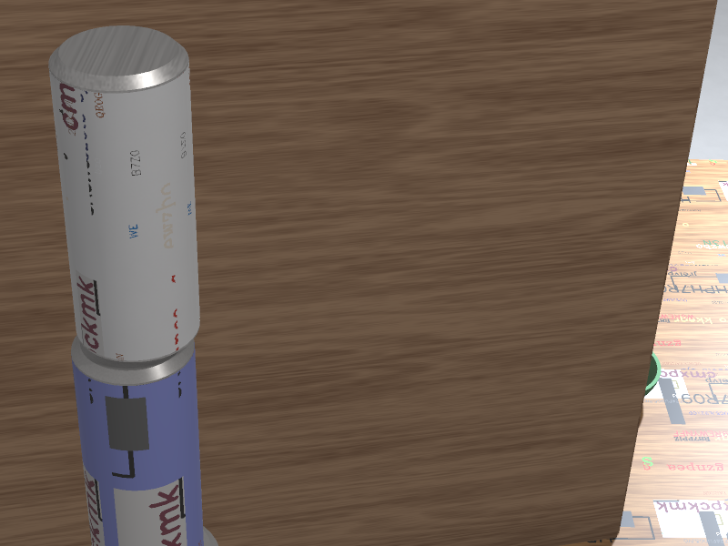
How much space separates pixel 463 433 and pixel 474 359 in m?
0.059

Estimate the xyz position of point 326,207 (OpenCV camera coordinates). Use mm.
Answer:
(-21, -36, 767)

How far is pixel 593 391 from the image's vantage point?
2.920 ft

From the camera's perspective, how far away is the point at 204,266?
2.531ft

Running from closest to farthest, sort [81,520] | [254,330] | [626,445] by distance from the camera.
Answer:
[254,330] < [81,520] < [626,445]

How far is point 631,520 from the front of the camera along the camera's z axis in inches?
38.85

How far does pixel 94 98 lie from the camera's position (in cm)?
51.6

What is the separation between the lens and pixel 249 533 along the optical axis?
2.928 ft

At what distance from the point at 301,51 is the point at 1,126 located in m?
0.155

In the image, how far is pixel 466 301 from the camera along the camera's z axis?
82.6cm

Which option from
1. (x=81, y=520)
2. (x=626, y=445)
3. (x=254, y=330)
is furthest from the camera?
(x=626, y=445)

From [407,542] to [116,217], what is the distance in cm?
45.2

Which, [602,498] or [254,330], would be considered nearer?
[254,330]

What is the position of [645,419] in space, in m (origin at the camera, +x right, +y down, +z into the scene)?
(0.217, 0.113, 1.080)

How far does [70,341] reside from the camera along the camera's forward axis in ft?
2.558

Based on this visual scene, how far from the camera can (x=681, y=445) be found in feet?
3.464

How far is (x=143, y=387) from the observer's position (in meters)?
0.588

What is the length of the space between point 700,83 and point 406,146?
0.554ft

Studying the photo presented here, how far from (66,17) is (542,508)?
0.468 metres

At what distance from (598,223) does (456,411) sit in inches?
5.96

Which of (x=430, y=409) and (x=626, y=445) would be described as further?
(x=626, y=445)

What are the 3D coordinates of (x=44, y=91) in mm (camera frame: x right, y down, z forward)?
(-158, -90, 693)

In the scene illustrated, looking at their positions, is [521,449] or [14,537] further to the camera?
[521,449]
